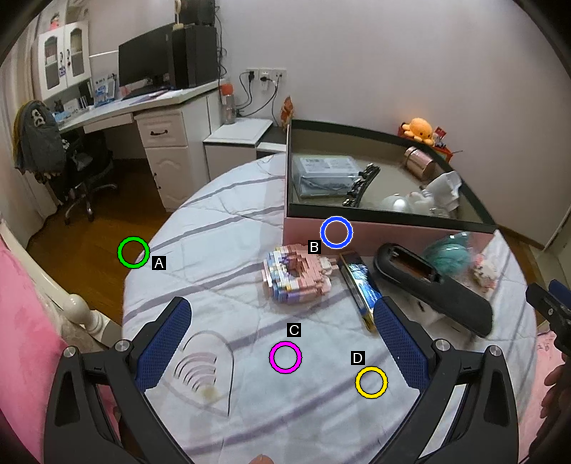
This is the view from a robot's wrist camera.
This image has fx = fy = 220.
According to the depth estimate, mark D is 13.0cm from the camera.
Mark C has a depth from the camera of 14.6cm.
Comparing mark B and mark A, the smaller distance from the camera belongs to mark B.
